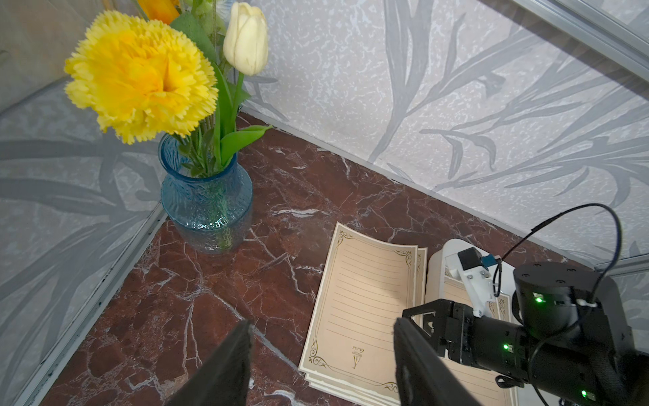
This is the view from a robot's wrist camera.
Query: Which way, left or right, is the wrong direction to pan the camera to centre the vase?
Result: right
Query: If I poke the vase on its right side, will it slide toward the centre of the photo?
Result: no
